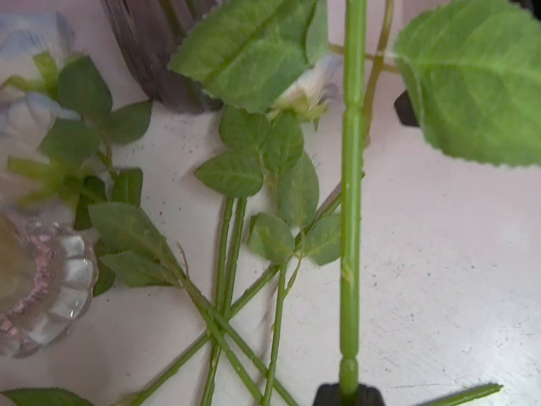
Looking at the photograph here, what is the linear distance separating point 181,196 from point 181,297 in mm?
76

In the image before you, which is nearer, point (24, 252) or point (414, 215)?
point (24, 252)

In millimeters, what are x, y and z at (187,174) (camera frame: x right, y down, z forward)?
(-65, -23, 328)

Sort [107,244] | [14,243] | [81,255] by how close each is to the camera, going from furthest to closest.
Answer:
[81,255]
[107,244]
[14,243]

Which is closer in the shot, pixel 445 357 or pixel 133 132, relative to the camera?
pixel 445 357

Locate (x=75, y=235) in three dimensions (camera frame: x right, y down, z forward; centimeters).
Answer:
(-13.9, 2.2, 31.0)

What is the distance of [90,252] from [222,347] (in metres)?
0.122

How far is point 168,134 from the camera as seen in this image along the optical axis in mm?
343

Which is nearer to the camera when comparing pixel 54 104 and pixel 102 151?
pixel 54 104

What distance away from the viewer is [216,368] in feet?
0.881

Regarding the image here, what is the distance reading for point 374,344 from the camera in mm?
265

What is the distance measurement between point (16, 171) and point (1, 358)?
0.399 feet

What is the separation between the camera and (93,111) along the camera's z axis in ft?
1.134

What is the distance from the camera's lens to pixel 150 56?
12.03 inches

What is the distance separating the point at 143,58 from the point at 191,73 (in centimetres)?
21.8

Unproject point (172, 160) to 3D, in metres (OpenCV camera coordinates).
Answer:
(-0.078, -0.034, 0.334)

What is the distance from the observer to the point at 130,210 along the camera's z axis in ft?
0.918

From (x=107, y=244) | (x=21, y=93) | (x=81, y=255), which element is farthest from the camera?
(x=21, y=93)

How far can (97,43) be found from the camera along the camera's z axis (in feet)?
1.274

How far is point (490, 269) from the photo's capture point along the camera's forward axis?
0.272 meters

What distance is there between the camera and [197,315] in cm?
28.9

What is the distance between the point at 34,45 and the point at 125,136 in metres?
0.087

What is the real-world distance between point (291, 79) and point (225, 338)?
0.216m
